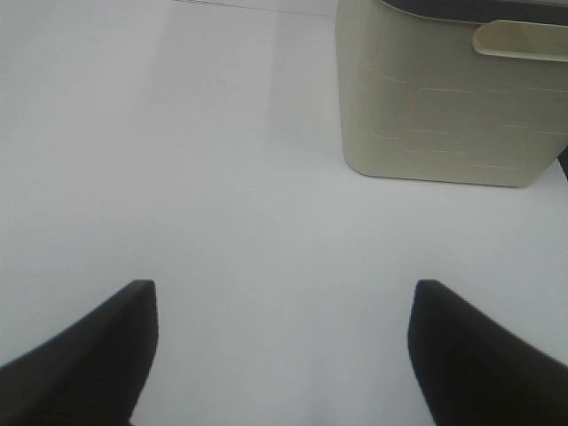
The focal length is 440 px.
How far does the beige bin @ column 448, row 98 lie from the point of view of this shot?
~33.2 cm.
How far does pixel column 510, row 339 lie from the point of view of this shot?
~8.9 cm.
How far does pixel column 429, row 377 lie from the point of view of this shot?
~10.8 cm.
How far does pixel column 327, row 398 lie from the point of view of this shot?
~28.6 cm.
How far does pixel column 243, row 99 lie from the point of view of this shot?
~48.5 cm.
